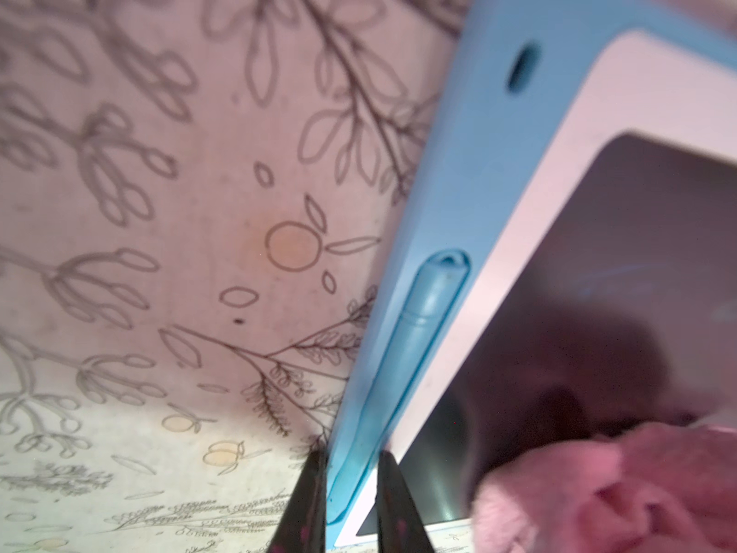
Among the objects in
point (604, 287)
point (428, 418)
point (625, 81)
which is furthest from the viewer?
point (428, 418)

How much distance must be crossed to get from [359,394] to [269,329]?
0.029 m

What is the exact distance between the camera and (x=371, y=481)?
4.03 inches

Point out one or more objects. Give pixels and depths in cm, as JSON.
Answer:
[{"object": "stylus", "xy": [418, 325], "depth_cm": 6.4}]

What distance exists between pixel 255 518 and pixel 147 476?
0.168 feet

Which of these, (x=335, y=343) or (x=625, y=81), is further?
(x=335, y=343)

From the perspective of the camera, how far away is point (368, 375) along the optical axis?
0.233 ft

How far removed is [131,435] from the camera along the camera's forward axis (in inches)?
2.83

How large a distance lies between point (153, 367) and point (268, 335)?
24mm

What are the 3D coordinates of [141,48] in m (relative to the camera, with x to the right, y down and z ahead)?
(-0.025, -0.023, 0.034)

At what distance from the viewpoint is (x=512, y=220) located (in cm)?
5.3

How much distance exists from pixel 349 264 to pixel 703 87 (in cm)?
5.9

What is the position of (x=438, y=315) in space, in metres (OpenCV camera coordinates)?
(0.014, 0.008, 0.064)

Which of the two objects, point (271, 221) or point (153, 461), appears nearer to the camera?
point (271, 221)

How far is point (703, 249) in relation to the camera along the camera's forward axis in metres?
0.063

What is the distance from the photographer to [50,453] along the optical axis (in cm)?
7.0

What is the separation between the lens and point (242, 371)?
0.066 metres

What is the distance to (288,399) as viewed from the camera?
75 mm
